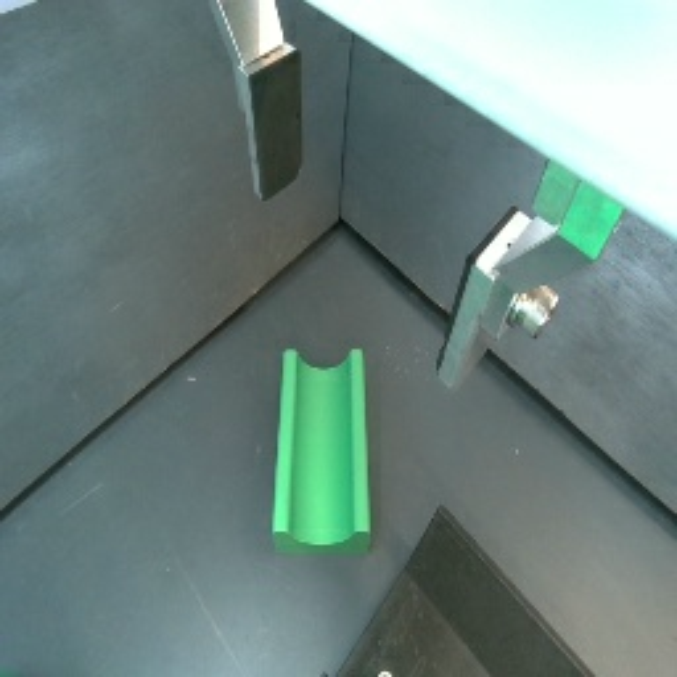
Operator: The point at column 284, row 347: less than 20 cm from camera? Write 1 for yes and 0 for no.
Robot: 0
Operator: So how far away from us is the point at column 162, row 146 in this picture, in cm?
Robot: Maybe 32.1 cm.
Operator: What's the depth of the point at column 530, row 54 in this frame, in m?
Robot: About 0.065 m from the camera.
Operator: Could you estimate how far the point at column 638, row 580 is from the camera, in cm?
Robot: 26.6 cm.
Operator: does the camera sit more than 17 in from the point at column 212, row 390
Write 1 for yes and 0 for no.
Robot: 0
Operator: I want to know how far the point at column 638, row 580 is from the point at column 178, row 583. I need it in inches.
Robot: Around 11.7 in, point to point.
